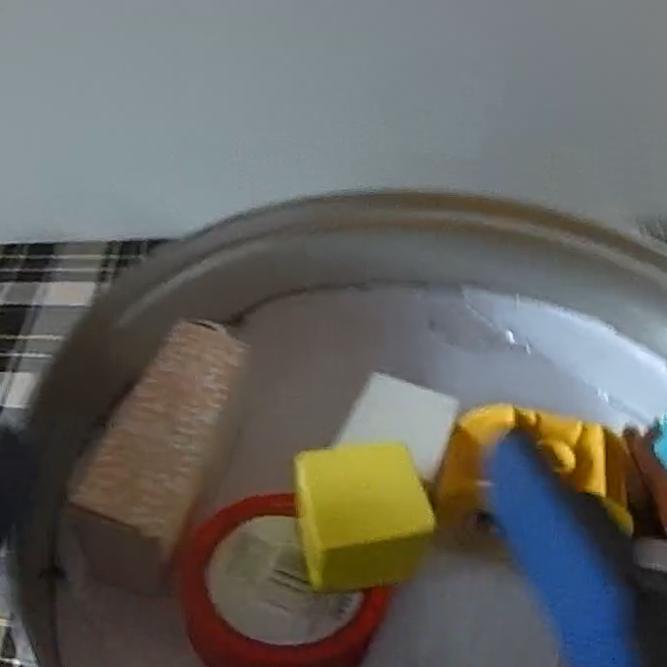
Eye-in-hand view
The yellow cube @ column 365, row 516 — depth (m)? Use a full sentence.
Along the camera's viewing axis, the yellow cube @ column 365, row 516 is 0.128 m out.
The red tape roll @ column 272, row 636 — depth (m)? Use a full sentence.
Along the camera's viewing axis, the red tape roll @ column 272, row 636 is 0.126 m out.
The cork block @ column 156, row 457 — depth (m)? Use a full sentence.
Along the camera's viewing axis, the cork block @ column 156, row 457 is 0.153 m out.
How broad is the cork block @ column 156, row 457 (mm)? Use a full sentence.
The physical width of the cork block @ column 156, row 457 comes out to 31 mm.
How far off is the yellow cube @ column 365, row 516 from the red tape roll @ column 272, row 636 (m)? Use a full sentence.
Going straight from the red tape roll @ column 272, row 636 to the yellow cube @ column 365, row 516 covers 0.039 m.
